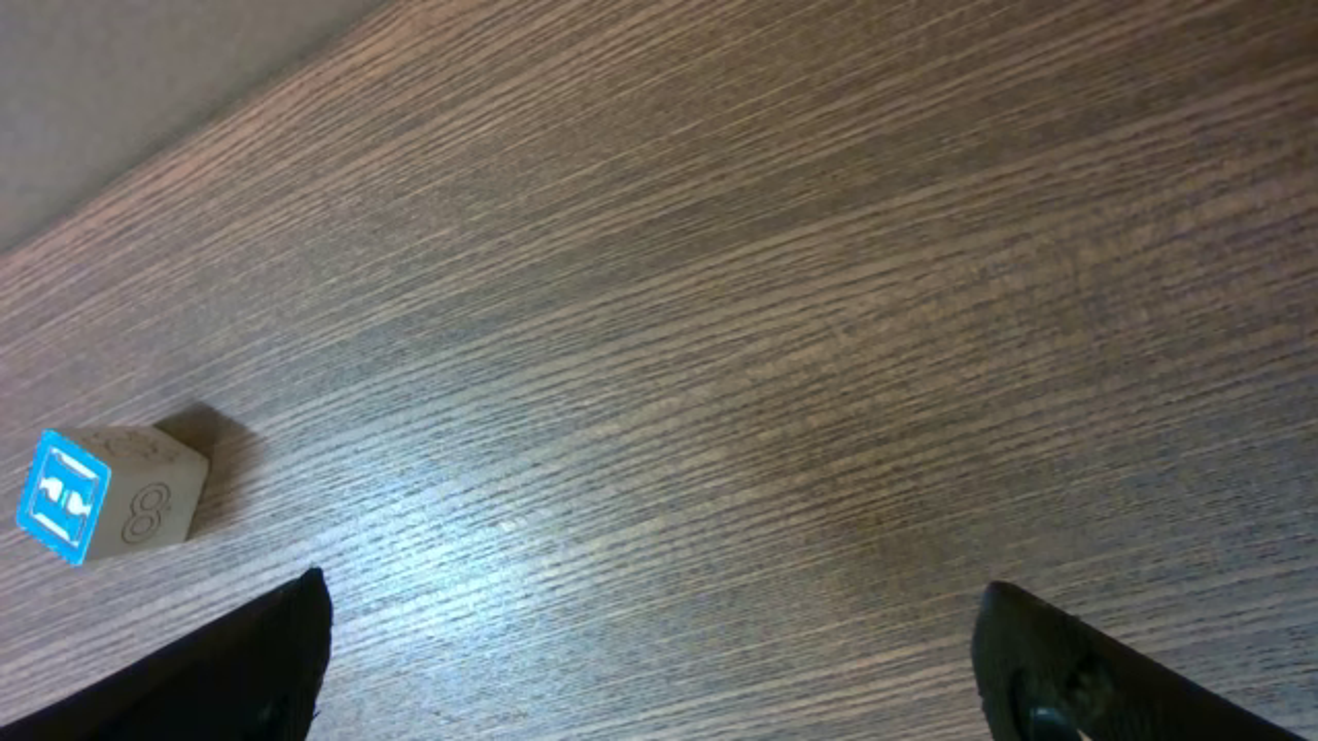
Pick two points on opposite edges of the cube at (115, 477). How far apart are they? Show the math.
Physical size ≈ 3.9 cm
Edge pixels: (90, 559), (132, 427)
Size in pixels = √((132 - 90)² + (559 - 427)²) = 139 px
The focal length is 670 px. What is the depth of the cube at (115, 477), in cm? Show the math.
Depth = focal length × physical size / size in pixels = 670 × 3.9 / 139 = 18.8 cm
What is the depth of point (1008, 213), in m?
0.148
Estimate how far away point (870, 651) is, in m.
0.151
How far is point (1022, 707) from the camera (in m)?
0.083
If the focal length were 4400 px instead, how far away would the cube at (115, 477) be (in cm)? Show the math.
Depth = focal length × physical size / size in pixels = 4400 × 3.9 / 139 = 123.5 cm
